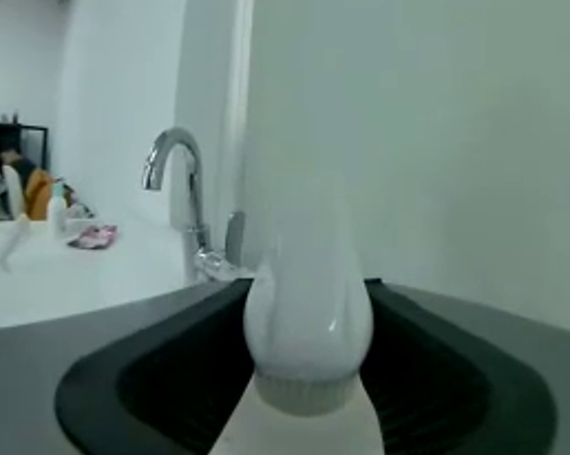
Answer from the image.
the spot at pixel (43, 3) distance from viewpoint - 3013 millimetres
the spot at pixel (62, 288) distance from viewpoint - 598 millimetres
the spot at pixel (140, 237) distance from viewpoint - 807 millimetres
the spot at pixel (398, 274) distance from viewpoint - 577 millimetres
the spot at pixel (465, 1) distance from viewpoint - 381 millimetres
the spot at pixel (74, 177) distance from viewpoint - 2056 millimetres
